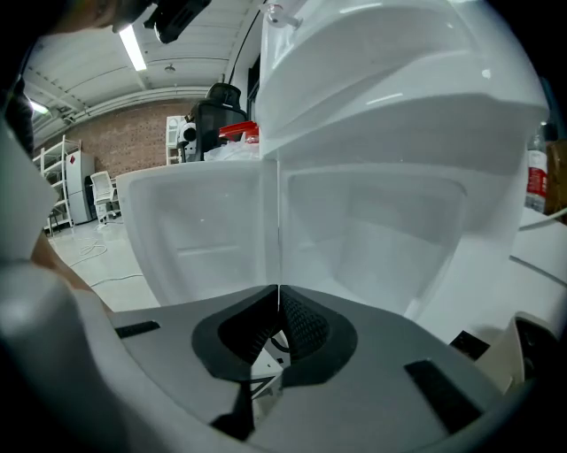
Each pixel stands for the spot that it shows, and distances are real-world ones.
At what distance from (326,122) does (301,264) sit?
286 millimetres

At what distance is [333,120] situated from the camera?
7.3 centimetres

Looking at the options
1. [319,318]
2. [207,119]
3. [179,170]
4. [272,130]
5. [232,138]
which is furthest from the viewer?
[207,119]

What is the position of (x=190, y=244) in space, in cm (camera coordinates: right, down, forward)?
(-19.4, 4.7, 24.9)

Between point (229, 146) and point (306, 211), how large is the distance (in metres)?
0.237

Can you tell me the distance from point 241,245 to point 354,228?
26.4cm

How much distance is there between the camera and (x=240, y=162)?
210 millimetres

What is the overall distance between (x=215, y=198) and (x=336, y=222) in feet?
0.868

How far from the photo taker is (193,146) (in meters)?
1.395

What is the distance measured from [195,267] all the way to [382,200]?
0.426 metres

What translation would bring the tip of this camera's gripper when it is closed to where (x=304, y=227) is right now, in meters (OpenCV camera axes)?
(0.053, -0.042, 0.165)

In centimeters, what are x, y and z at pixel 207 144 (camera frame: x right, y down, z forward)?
(-63.7, -67.4, 97.2)

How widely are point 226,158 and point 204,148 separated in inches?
38.75

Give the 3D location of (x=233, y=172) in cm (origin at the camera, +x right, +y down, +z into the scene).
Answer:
(-8.4, -8.7, 21.7)

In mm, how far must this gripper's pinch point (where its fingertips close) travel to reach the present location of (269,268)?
206

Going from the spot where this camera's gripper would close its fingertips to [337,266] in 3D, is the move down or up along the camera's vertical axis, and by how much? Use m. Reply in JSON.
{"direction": "down", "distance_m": 0.070}

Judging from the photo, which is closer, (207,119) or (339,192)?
(339,192)

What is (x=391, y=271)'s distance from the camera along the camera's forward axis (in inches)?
8.83

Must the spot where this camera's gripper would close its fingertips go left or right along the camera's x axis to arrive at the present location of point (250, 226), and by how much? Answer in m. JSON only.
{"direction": "left", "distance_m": 0.059}

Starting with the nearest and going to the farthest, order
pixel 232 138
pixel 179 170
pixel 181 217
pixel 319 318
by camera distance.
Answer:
pixel 319 318 < pixel 179 170 < pixel 181 217 < pixel 232 138

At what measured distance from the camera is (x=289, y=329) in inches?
3.37

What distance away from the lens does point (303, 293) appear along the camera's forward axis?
9.0 cm

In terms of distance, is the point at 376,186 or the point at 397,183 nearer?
the point at 397,183

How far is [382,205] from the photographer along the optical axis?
0.749ft

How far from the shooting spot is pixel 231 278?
305 millimetres

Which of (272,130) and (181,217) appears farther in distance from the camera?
(181,217)

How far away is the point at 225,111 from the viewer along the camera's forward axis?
911mm
